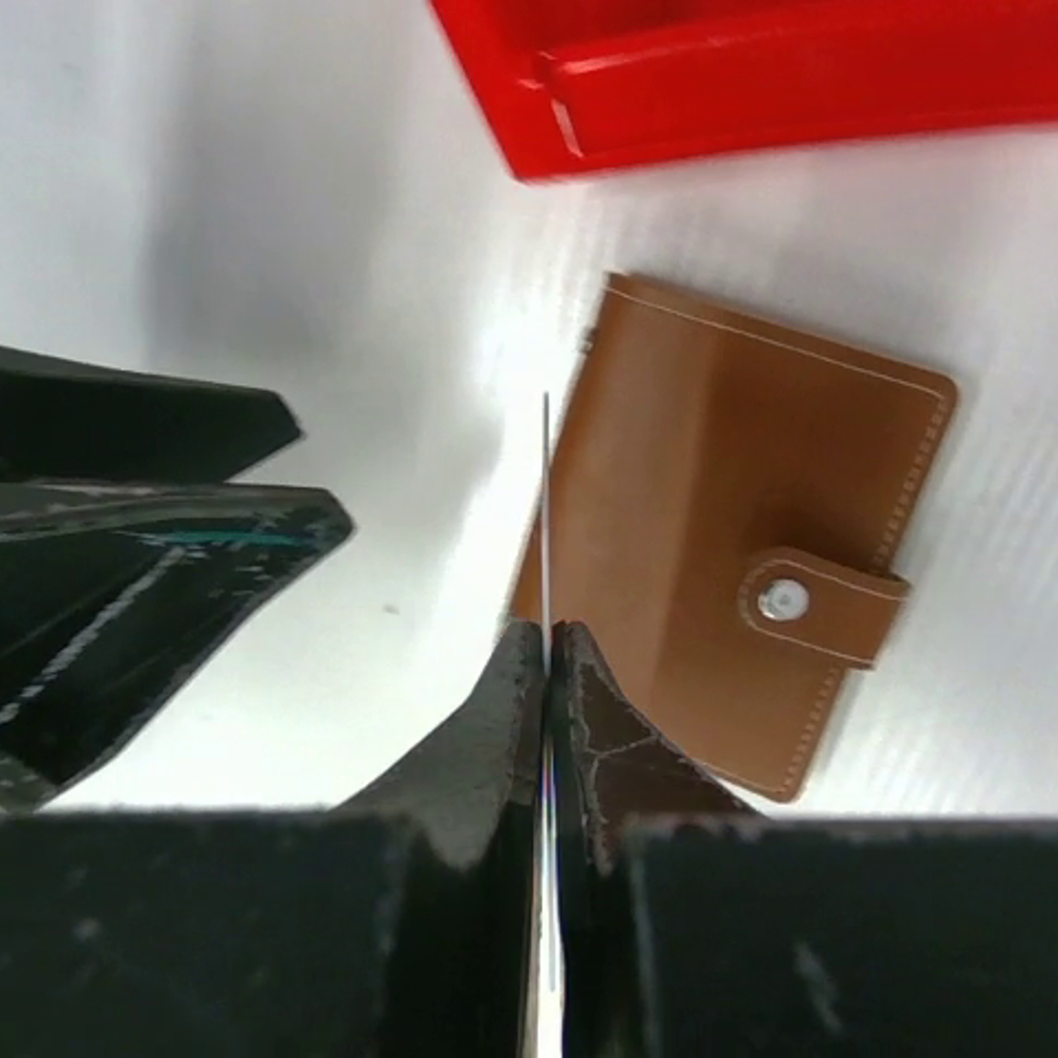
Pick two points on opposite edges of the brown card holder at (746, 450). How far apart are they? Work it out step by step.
True size: about 8.2 cm
Opposite edges: (551, 486), (901, 600)
Apparent size = sqrt((901 - 551)^2 + (600 - 486)^2) = 368 px
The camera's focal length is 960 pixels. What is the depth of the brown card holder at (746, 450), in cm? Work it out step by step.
Depth = focal length * true size / apparent size = 960 * 8.2 / 368 = 21.4 cm
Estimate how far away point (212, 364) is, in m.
0.27
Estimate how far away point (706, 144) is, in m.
0.18
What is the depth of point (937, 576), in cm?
21.0
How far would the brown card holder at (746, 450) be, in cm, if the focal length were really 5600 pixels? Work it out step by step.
Depth = focal length * true size / apparent size = 5600 * 8.2 / 368 = 124.8 cm
